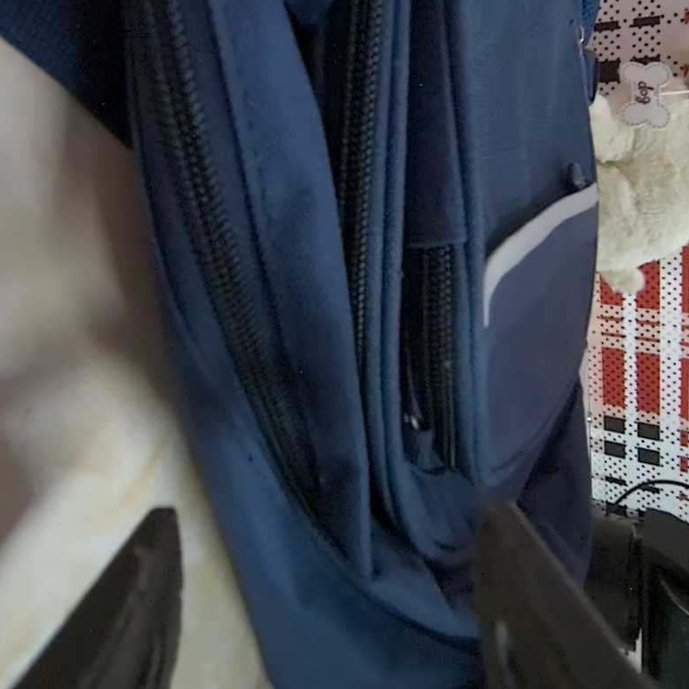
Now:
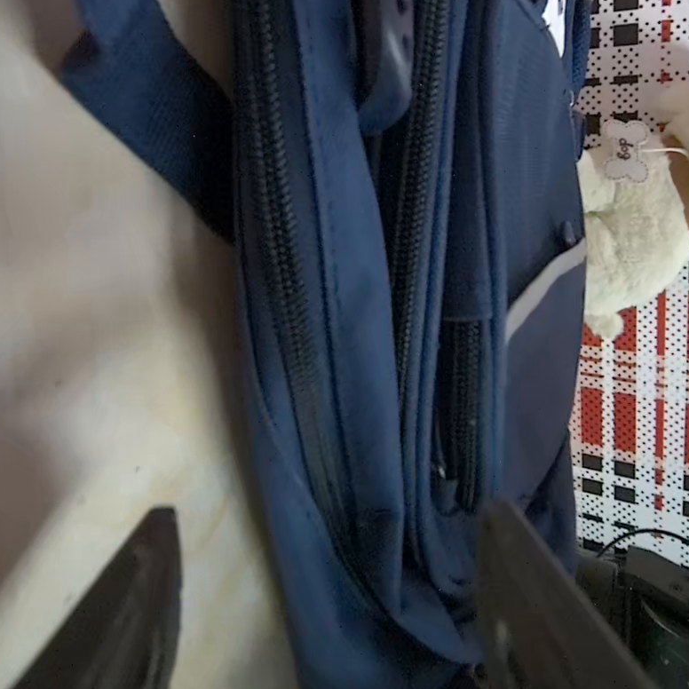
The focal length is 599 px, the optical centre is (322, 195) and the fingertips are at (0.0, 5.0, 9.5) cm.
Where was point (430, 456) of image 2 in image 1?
[400, 402]
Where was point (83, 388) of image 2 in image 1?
out of view
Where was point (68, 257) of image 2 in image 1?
out of view
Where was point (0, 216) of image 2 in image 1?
out of view
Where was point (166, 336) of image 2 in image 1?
[62, 262]
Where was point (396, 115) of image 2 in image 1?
out of view
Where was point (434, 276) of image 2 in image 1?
[392, 190]
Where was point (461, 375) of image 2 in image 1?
[432, 309]
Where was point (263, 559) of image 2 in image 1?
[205, 516]
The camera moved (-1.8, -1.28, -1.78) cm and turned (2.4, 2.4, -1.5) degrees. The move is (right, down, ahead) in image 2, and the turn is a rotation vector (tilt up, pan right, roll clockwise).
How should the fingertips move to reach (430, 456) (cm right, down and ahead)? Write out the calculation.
In image 1: (400, 402)
Lens distortion: small
Corrected for the turn = (400, 402) rotated by (-2.4, -2.4, 1.5) degrees = (370, 431)
Parallax in x = 370 - 430 = -60 px
Pixels from centre = 370 - 322 = 48 px
Depth = (focal length * move right - pixels from centre * move ahead) / parallax = (599 * (-1.8) - 48 * (-1.78)) / (-60) = (-1078.2 - (-85.44)) / (-60) = -992.76 / (-60) = 16.5 cm
Right of the camera ≈ 3.0 cm
Down from the camera ≈ 6.8 cm
Offset = (right, down, depth) - fingertips = (3.0, 6.8, 16.5) - (0.0, 5.0, 9.5) = (3.0, 1.8, 7.0) cm
Would the fingertips close on that exact spot? no
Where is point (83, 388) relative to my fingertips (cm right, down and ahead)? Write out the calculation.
In image 1: out of view, so can't triangulate
Estimated depth ≈ 10.1 cm
Right of the camera ≈ -4.1 cm
Down from the camera ≈ 3.0 cm
Offset = (right, down, depth) - fingertips = (-4.1, 3.0, 10.1) - (0.0, 5.0, 9.5) = (-4.1, -2.0, 0.6) cm
Would the fingertips close on that exact spot? maybe
